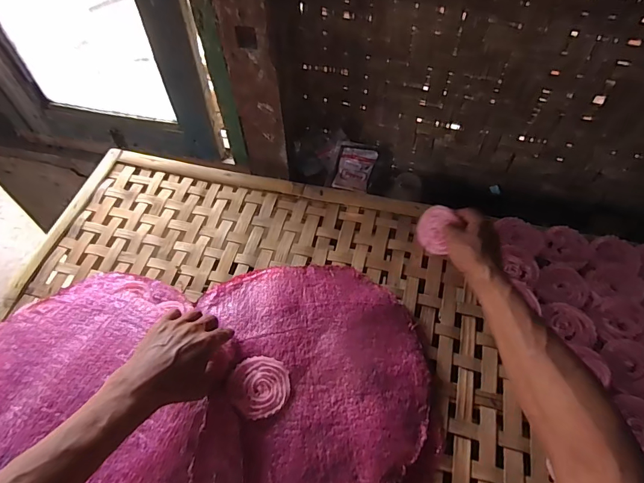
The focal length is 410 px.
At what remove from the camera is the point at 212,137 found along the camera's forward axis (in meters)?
0.820

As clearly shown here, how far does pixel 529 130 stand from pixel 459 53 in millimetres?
193

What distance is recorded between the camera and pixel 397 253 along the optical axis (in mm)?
642

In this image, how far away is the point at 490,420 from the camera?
50.1 cm

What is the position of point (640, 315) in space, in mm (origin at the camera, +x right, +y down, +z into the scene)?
(432, 100, 552)

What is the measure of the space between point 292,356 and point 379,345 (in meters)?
0.116

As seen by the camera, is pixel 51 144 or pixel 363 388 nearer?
pixel 363 388

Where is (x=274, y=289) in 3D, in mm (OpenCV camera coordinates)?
(-70, 70, 592)

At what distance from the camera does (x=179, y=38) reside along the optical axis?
2.160 ft

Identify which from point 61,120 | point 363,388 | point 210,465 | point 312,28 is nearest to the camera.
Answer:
point 210,465

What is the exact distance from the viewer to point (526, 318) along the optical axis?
43.4 centimetres

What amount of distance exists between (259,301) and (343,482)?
25.1cm

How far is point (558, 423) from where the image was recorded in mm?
358

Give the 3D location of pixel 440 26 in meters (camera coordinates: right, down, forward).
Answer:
(0.178, -0.324, 0.614)

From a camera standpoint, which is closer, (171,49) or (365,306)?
(365,306)

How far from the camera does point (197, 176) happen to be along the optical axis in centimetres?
73.9

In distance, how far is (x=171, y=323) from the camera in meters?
0.466

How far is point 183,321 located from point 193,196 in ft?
1.007

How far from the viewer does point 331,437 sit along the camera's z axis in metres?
0.481

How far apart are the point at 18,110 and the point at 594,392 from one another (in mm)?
1087

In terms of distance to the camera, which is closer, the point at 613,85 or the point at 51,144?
the point at 613,85

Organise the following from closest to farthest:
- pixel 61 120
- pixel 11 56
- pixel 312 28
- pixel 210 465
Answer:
pixel 210 465 → pixel 312 28 → pixel 11 56 → pixel 61 120

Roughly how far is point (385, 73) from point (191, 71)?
13.25 inches
